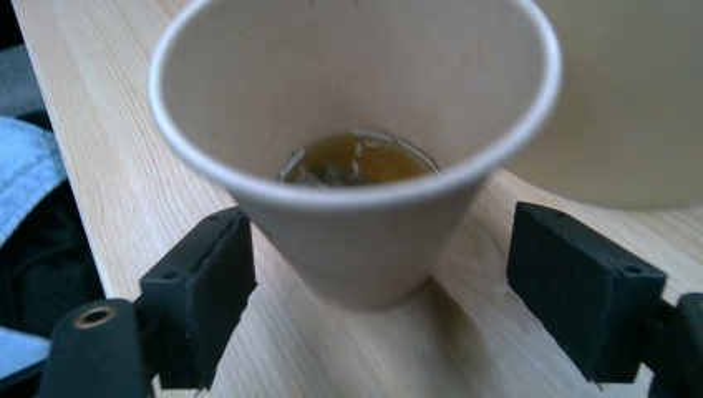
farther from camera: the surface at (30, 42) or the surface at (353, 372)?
The surface at (30, 42) is the farther one.
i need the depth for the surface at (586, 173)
Roughly 0.124 m.
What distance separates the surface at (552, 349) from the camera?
Maybe 0.110 m.
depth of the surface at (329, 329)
Depth: 0.118 m.
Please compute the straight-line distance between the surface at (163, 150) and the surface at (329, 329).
Roughly 0.114 m.
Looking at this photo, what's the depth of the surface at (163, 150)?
About 0.166 m from the camera.
